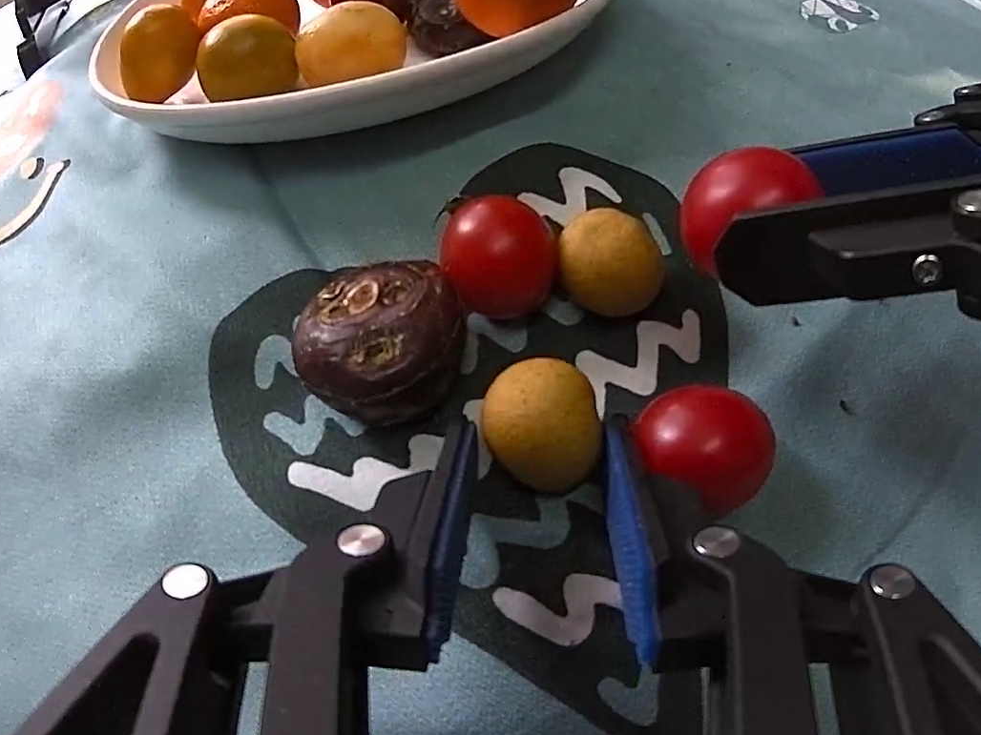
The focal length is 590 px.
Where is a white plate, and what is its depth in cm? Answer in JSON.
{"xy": [365, 119], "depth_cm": 17.4}
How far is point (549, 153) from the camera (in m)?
0.187
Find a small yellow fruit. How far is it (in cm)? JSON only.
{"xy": [540, 434], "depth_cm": 11.1}
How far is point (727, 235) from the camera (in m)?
0.103
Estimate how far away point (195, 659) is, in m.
0.050
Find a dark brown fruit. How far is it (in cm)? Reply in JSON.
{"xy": [380, 341], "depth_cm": 12.1}
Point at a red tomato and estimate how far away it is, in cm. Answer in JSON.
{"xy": [705, 447], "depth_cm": 10.2}
